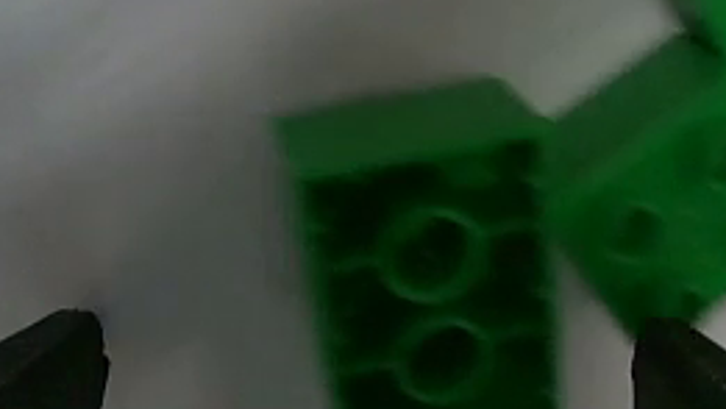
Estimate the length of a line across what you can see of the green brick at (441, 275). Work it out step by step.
Real span ≈ 3.1 cm
Opposite edges: (314, 301), (548, 255)
Apparent span = √((548 - 314)² + (301 - 255)²) = 238 px
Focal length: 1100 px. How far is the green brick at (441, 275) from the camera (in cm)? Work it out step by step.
Depth = focal length × real span / apparent span = 1100 × 3.1 / 238 = 14.3 cm
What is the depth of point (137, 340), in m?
0.155
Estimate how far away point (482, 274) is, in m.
0.142
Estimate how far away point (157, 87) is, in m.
0.140
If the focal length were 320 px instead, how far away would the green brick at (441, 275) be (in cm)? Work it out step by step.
Depth = focal length × real span / apparent span = 320 × 3.1 / 238 = 4.2 cm
